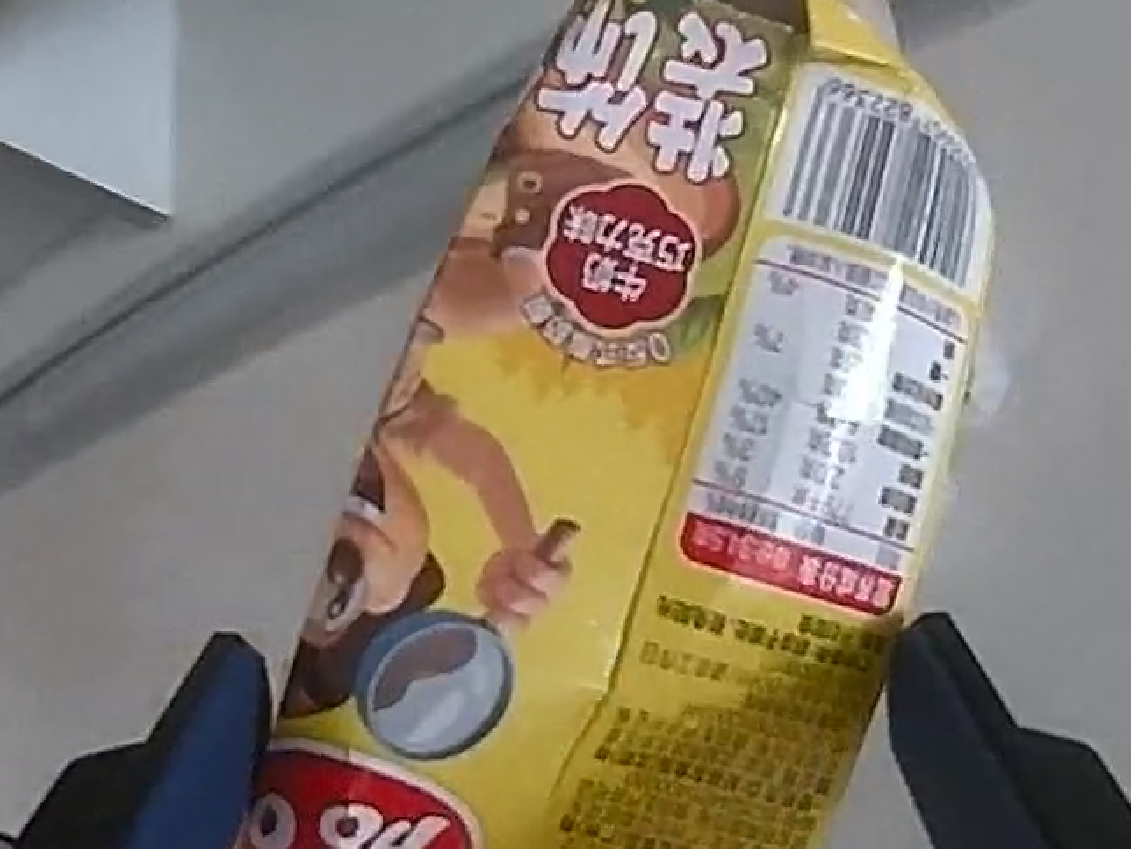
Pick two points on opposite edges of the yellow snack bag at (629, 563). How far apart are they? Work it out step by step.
Physical size ≈ 6.2 cm
Edges: (355, 468), (889, 653)
Apparent size = √((889 - 355)² + (653 - 468)²) = 565 px
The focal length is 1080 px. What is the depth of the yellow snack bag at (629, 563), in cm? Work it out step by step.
Depth = focal length × physical size / apparent size = 1080 × 6.2 / 565 = 11.9 cm
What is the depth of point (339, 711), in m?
0.11
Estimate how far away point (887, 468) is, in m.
0.12
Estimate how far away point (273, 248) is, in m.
0.33
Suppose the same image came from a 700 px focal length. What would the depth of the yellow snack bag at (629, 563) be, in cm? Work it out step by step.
Depth = focal length × physical size / apparent size = 700 × 6.2 / 565 = 7.7 cm
